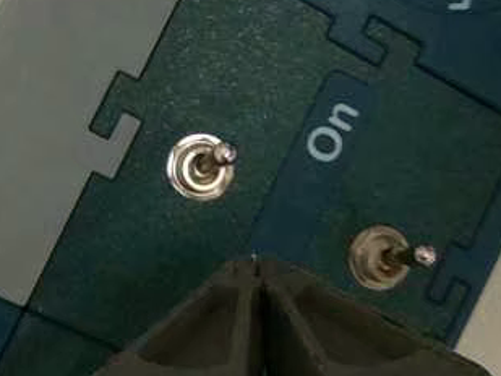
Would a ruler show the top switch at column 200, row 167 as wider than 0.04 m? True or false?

False

